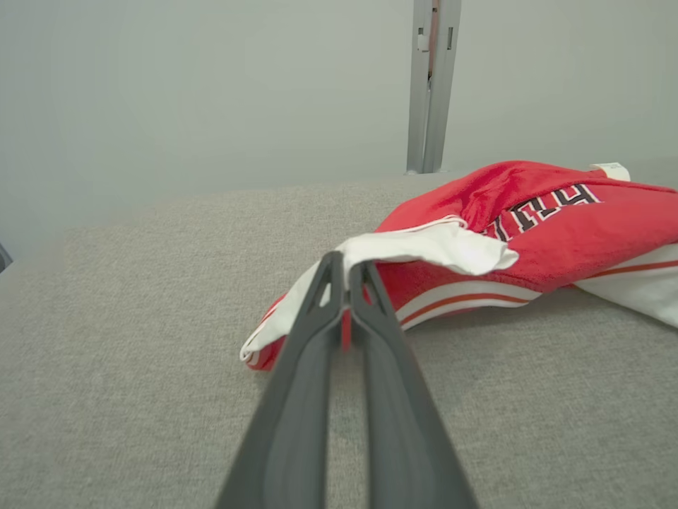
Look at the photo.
The garment at (519, 226) — depth in centimetres?
22.2
please estimate depth for the spot at (640, 176)
Give it in centimetres.
37.7
Which has more distance from the camera: the spot at (337, 457) or the spot at (140, 356)?
spot at (140, 356)
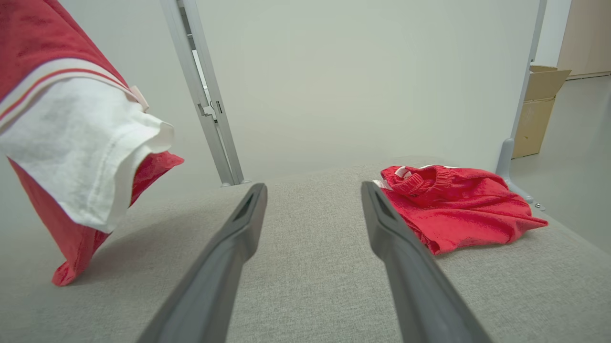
The pale wall panel at (334, 81) — depth in centimetres?
68.8
please estimate depth for the hanging garment at (71, 142)
Give it in centimetres.
16.5
Which has more distance from the camera: the spot at (565, 263) or the spot at (268, 143)?
spot at (268, 143)
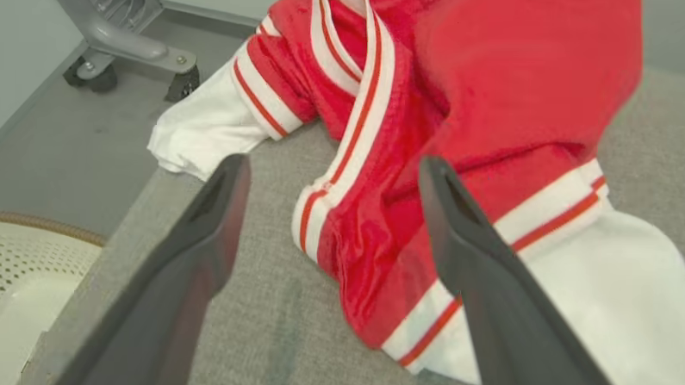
The spot at (63, 241) — depth in centimetres?
46.5
please estimate depth for the spot at (619, 179)
Give it in centimetres.
20.5
Which has more distance from the camera: the spot at (489, 293) or the spot at (106, 167)?
spot at (106, 167)
